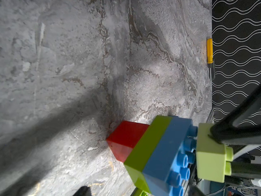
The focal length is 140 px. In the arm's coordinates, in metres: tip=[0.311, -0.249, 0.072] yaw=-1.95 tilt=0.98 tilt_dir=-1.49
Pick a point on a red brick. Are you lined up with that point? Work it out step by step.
Red brick: pixel (127, 136)
Where the gripper would land if lowered straight down: (88, 169)
Offset right in the image ≈ 0.031 m
Offset up in the image ≈ 0.027 m
Image right, in the arm's axes = (cos(yaw), sin(yaw)) = (cos(-1.95), sin(-1.95)) = (-0.370, -0.929)
Image up, in the arm's axes = (-sin(yaw), cos(yaw)) = (0.929, -0.370)
Move = offset right * image right + offset up * image up = 0.031 * (-0.370, -0.929) + 0.027 * (0.929, -0.370) = (0.014, -0.039) m
Target = tip + move = (0.311, -0.249) + (0.014, -0.039) = (0.325, -0.288) m
Distance to move = sqrt(0.014^2 + (-0.039)^2) = 0.041 m
Lined up (within 0.02 m)? 0.041 >= 0.02, so no
